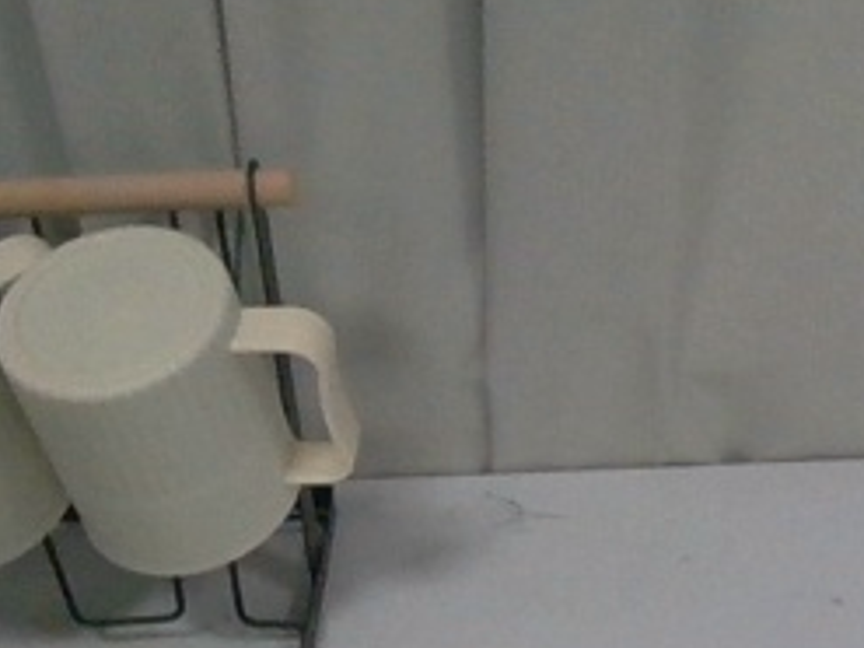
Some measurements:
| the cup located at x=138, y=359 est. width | 9.5 cm |
